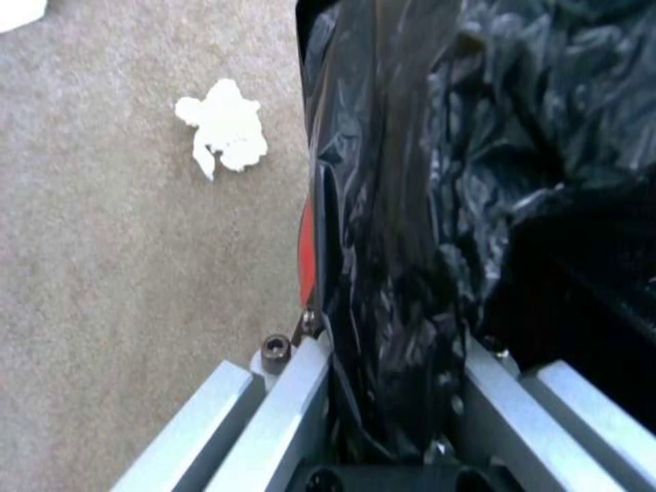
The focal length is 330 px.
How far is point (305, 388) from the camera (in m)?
0.10
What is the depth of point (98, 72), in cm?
33.6
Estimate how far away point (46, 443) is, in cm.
25.9
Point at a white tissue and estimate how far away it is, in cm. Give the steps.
Location: (226, 120)
Edge pixels: (194, 140), (257, 114)
Size in pixels = sqrt((257 - 194)^2 + (140 - 114)^2) = 68 px
Physical size: about 6.9 cm
Distance = focal length * physical size / size in pixels = 330 * 6.9 / 68 = 33.5 cm
